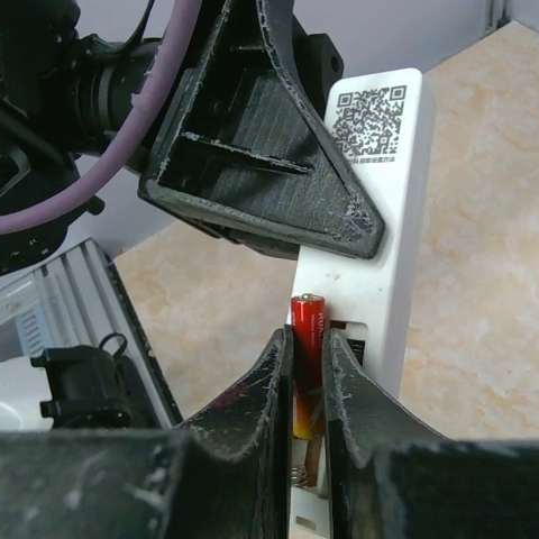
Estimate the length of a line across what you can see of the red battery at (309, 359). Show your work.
True size ≈ 4.0 cm
Edges: (309, 294), (309, 438)
Apparent size = 438 - 294 = 144 px
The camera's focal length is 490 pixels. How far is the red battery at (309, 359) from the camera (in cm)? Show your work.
Depth = focal length * true size / apparent size = 490 * 4.0 / 144 = 13.6 cm
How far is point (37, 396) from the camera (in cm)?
36.8
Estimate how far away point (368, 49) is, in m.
0.711
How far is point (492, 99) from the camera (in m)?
0.673
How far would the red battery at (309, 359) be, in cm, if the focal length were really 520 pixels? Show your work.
Depth = focal length * true size / apparent size = 520 * 4.0 / 144 = 14.4 cm
